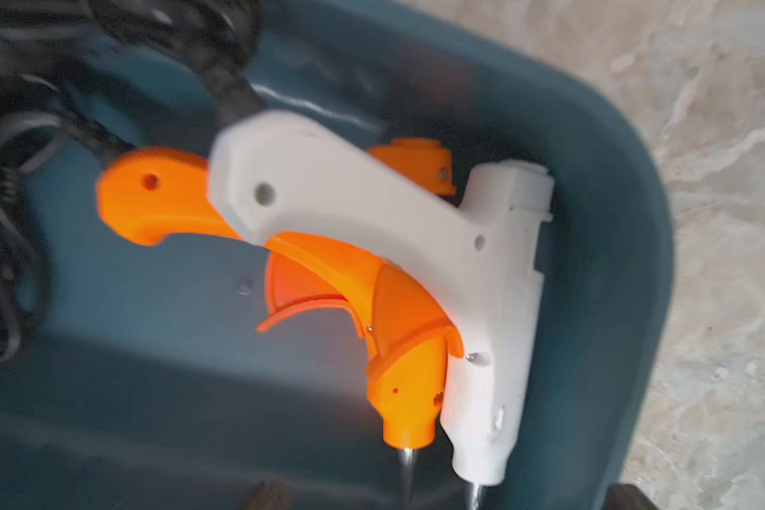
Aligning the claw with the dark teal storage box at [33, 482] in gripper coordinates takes 14 cm left and 5 cm down.
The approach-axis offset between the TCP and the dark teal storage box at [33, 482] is 4 cm.
